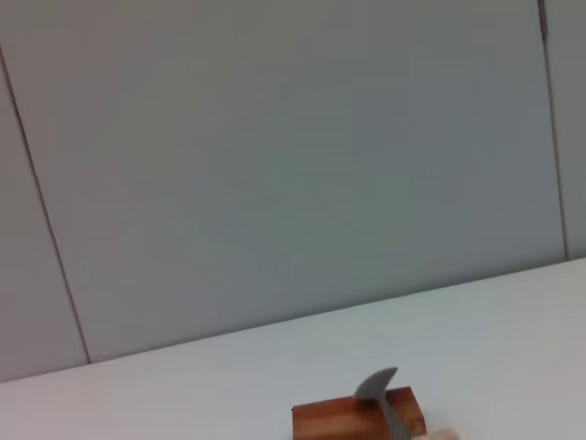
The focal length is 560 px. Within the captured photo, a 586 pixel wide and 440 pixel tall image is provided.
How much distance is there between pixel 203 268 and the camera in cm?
44.6

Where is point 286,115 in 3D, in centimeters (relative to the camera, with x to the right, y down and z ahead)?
(-0.1, -8.2, 42.6)

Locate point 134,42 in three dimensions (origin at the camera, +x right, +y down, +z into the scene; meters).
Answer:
(-0.110, -0.130, 0.405)

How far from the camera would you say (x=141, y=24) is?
40.3 cm

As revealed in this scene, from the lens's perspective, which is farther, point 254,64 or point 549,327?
point 254,64

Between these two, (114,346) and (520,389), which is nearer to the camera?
(520,389)

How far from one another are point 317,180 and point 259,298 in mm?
107

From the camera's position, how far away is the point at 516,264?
47.0 centimetres

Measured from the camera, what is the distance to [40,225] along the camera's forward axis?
0.427 meters

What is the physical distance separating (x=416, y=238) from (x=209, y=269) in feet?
0.557

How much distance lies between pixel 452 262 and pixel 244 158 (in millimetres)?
193

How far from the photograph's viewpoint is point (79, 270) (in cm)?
43.7

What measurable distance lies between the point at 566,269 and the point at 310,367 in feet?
0.745

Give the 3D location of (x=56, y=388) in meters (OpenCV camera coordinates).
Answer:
(-0.172, 0.124, 0.420)

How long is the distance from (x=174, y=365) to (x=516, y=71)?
0.344m

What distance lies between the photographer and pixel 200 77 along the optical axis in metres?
0.415

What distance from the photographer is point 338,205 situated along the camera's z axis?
0.445m

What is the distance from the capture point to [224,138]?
1.397 feet

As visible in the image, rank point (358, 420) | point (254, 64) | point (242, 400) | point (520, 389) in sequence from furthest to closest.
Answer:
point (254, 64), point (242, 400), point (520, 389), point (358, 420)

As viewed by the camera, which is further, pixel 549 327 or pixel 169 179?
pixel 169 179

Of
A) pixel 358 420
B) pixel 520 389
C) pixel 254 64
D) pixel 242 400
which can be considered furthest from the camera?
pixel 254 64

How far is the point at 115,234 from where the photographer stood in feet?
1.424

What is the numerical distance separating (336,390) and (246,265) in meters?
0.149
